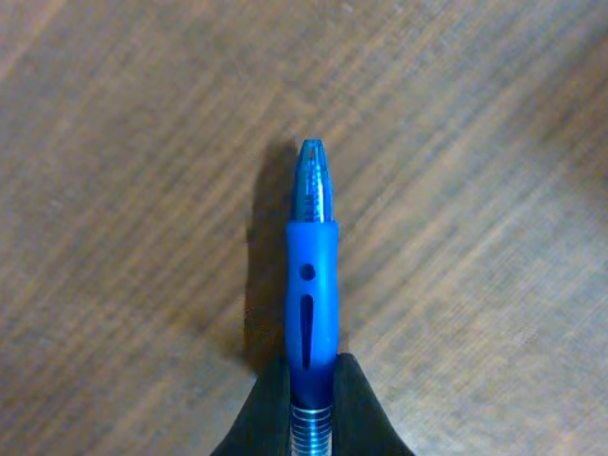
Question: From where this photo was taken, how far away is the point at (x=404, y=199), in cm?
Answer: I'd say 9.3 cm.

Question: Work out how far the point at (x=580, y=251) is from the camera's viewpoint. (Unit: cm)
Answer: Roughly 9.5 cm from the viewpoint.

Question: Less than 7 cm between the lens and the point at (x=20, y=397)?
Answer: No.

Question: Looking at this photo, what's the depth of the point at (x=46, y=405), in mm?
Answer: About 101 mm from the camera.

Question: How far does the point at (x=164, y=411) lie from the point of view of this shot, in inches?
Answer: 4.0 in or so.

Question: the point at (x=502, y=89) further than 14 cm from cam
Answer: No.

